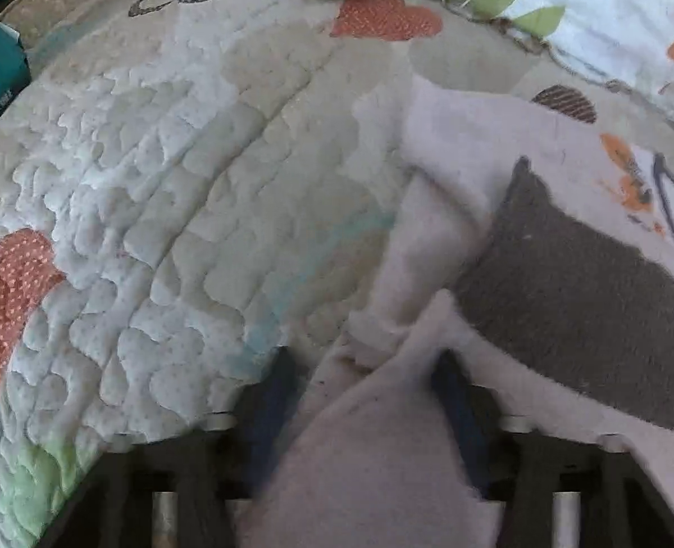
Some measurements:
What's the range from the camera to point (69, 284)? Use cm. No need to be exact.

Around 12 centimetres.

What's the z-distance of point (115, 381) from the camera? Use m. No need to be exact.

I'd say 0.11 metres.

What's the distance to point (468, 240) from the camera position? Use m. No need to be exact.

0.14 metres.

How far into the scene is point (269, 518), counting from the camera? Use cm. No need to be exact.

That's 10 centimetres.

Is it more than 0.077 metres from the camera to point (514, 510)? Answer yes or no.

No.

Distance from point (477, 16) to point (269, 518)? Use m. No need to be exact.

They're about 0.36 metres apart.

